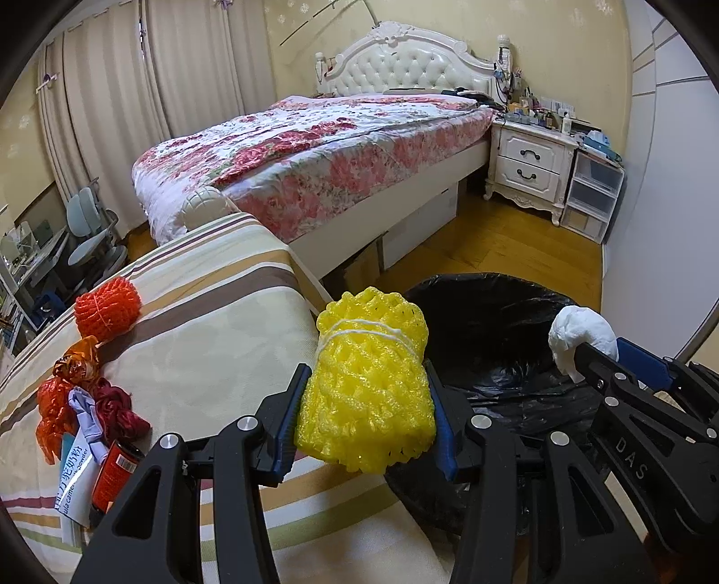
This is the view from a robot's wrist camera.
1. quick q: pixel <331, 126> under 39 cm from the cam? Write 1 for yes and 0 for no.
0
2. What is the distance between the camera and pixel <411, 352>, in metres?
Approx. 0.095 m.
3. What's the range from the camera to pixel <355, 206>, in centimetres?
Approx. 78.4 cm.
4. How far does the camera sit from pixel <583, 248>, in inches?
Approx. 46.9 in.
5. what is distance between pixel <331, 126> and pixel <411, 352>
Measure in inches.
Approx. 34.1 in.
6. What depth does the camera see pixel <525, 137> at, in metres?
Approx. 1.150 m.
